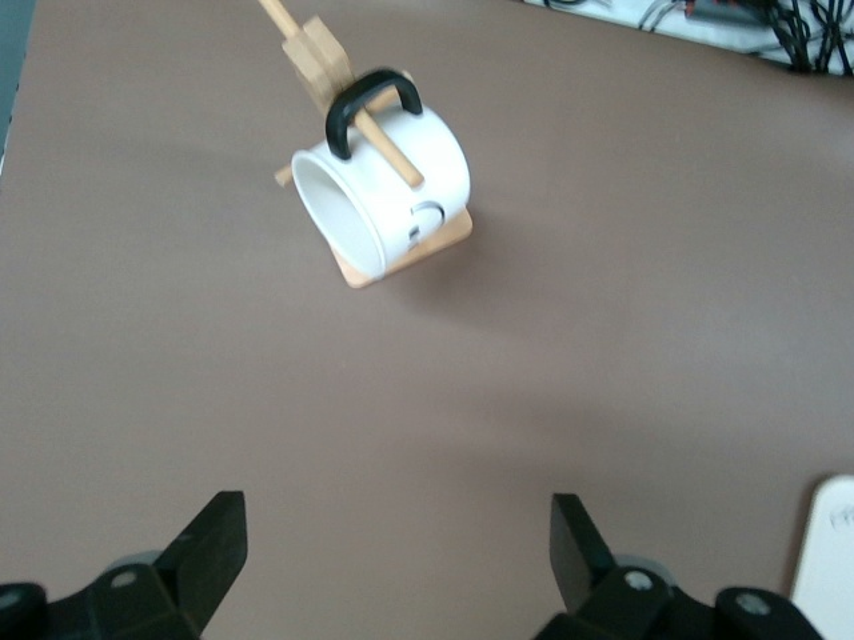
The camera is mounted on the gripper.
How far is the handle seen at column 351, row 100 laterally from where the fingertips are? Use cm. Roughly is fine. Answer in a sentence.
The sideways correction needed to align the end effector with the handle seen at column 351, row 100 is 3 cm to the left.
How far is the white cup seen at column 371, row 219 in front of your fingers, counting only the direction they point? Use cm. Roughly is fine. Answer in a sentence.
For the fingertips to be even with the white cup seen at column 371, row 219, the arm must advance 16 cm.
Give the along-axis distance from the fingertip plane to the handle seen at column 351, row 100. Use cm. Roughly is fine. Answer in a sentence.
Looking down the gripper's axis, the fingertips are behind the handle seen at column 351, row 100 by 14 cm.
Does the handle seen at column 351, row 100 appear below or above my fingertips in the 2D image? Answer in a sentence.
In the 2D image, the handle seen at column 351, row 100 is above the fingertips.
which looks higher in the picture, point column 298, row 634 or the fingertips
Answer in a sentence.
The fingertips are higher in the picture.
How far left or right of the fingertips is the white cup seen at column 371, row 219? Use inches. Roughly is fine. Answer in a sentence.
The arm's lateral step to align the jaws with the white cup seen at column 371, row 219 is 1 in to the left.
